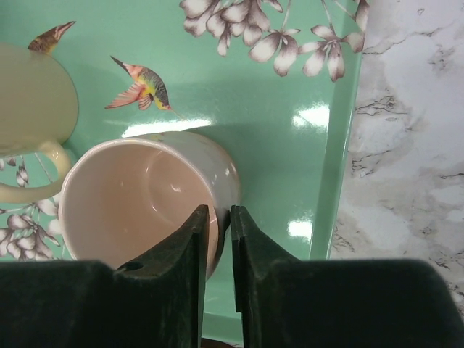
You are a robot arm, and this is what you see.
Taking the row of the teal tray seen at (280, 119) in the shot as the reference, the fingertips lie below it.
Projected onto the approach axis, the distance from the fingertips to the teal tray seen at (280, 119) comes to 81 mm.
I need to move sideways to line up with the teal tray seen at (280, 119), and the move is 42 mm to the right.
